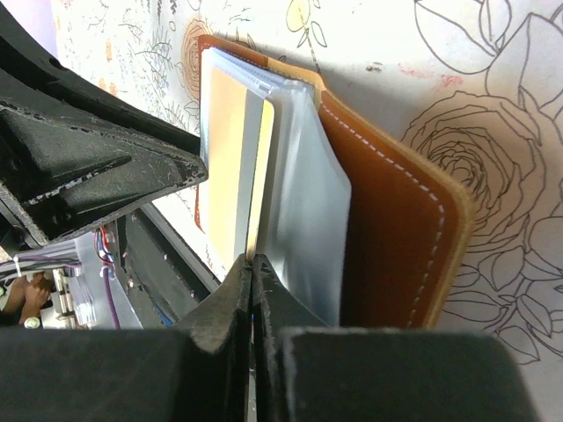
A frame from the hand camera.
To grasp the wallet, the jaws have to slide right.
